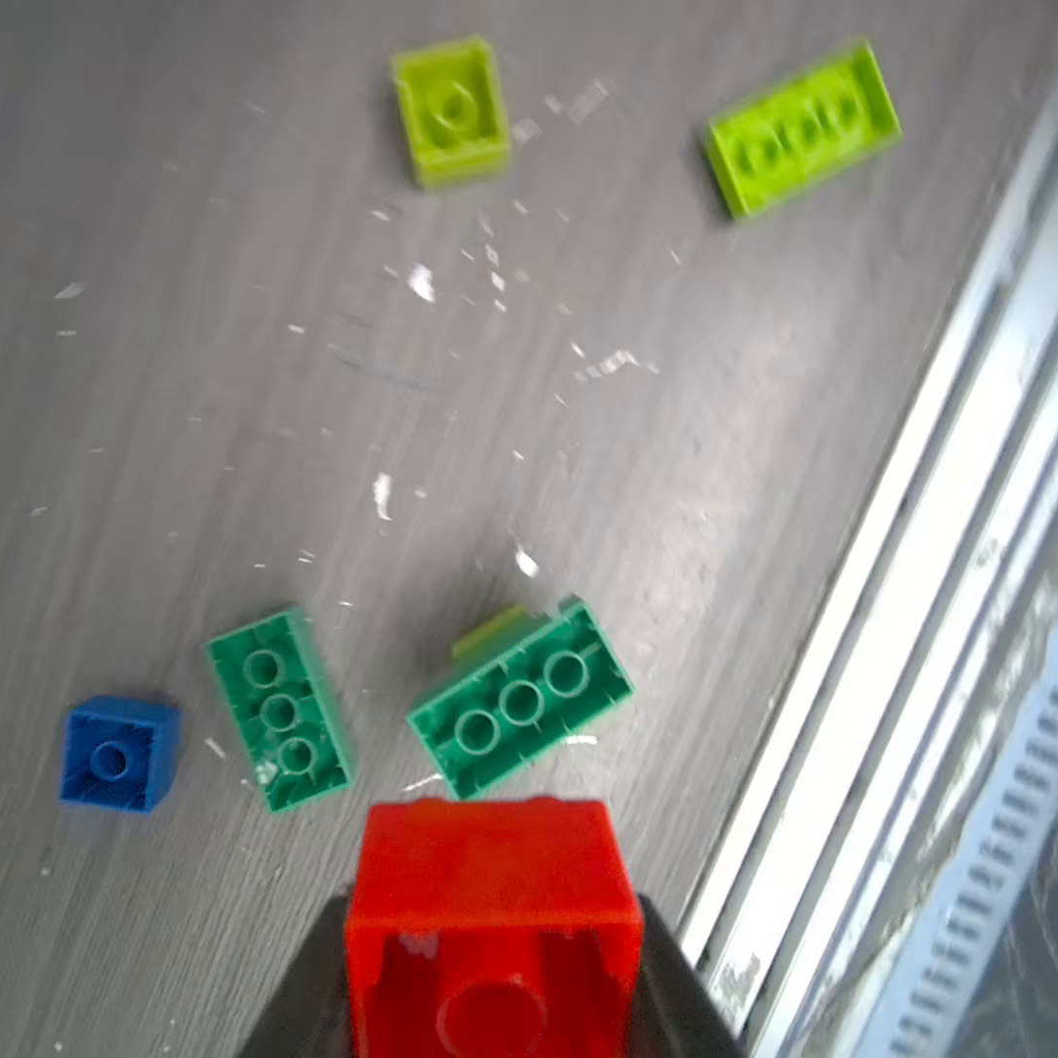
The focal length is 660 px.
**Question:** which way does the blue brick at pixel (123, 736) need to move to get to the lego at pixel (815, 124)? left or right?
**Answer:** right

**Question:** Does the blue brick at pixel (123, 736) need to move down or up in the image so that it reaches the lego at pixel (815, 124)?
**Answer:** up

